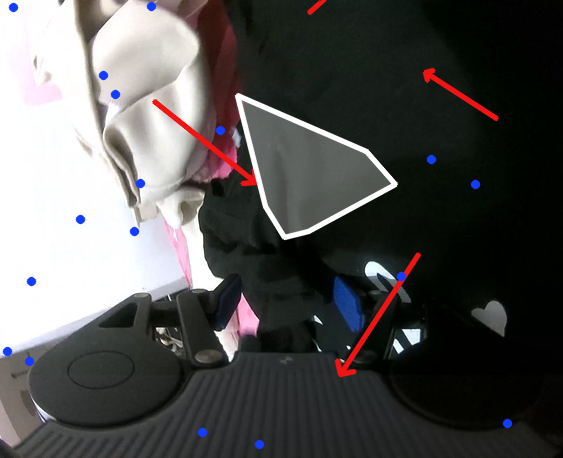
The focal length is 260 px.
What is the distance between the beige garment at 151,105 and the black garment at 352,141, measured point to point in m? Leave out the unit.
0.161
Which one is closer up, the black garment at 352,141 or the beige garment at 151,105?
black garment
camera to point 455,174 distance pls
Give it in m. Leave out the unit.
0.080
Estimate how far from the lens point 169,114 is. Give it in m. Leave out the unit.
0.181
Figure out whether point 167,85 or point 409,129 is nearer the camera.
point 409,129
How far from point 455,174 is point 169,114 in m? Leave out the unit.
0.197
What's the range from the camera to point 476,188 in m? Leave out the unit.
0.074
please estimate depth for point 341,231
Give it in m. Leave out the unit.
0.136
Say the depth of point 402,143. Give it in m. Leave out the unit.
0.093
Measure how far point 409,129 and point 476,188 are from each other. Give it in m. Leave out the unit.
0.034
